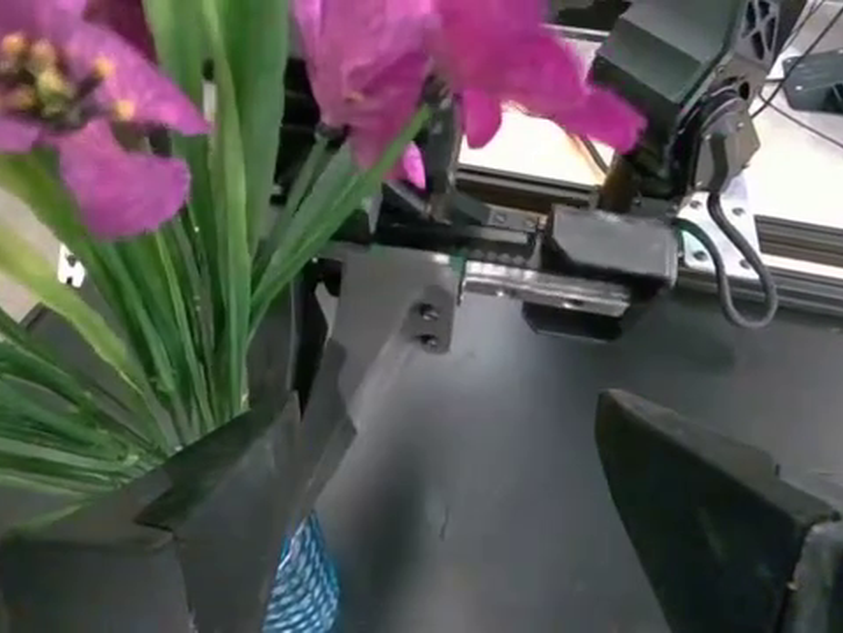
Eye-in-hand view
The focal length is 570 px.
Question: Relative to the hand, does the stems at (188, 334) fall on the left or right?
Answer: Measured against the claw, the stems at (188, 334) lie left.

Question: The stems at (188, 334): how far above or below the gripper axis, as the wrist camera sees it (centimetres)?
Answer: Viewed through the wrist-mounted camera, the stems at (188, 334) are displaced vertically from the gripper's boresight by 0.9 cm up.

